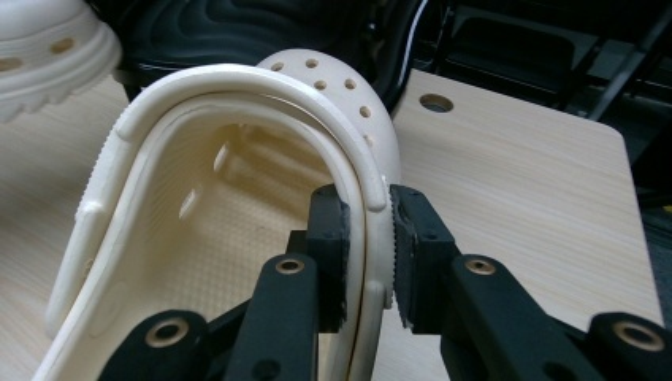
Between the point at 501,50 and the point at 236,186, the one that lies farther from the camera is the point at 501,50.
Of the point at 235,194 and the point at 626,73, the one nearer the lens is the point at 235,194.
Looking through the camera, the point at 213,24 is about 0.318 meters away.
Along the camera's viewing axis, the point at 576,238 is 0.337 meters out.
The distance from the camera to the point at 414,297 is 0.078 meters.
